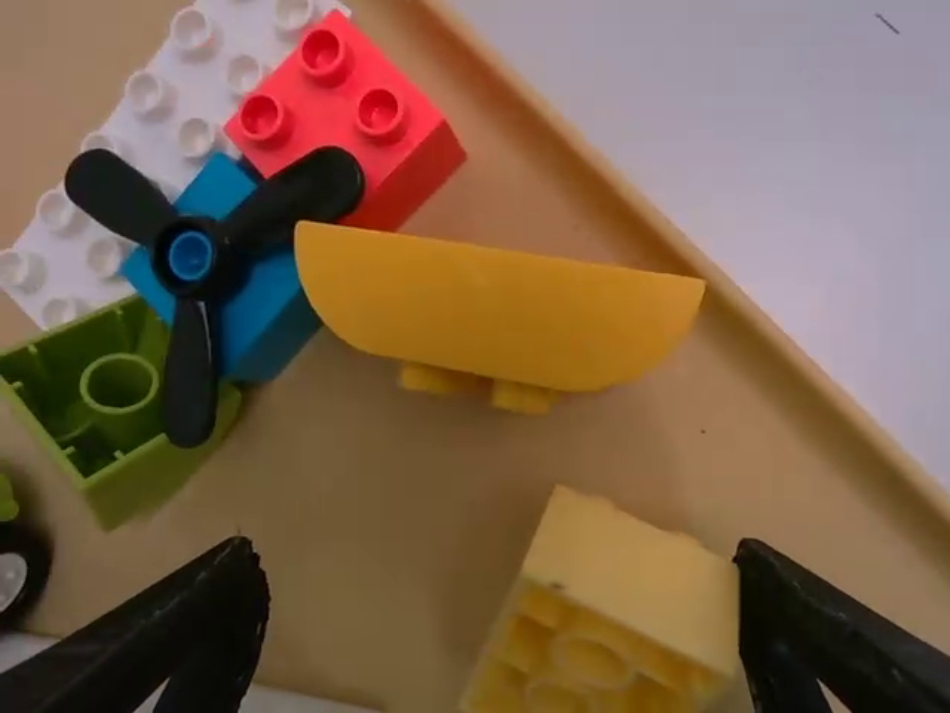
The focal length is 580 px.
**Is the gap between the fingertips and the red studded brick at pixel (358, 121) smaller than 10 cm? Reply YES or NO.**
YES

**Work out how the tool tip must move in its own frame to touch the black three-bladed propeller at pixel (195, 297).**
left: 5.3 cm, then up: 3.7 cm, then forward: 2.9 cm

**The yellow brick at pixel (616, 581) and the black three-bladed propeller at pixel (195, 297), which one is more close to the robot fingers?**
the yellow brick

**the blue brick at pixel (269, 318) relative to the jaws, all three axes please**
left: 4.1 cm, then up: 3.2 cm, then forward: 3.1 cm

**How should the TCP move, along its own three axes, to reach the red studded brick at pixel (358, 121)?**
left: 2.3 cm, then up: 6.6 cm, then forward: 4.1 cm

